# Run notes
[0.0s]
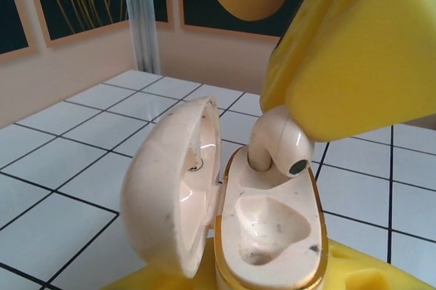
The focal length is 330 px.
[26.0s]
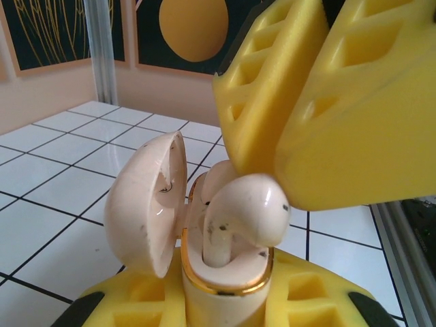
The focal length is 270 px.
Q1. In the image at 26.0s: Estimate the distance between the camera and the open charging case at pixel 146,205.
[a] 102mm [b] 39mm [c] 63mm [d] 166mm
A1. [c]

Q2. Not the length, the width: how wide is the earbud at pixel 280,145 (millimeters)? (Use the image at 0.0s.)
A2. 16mm

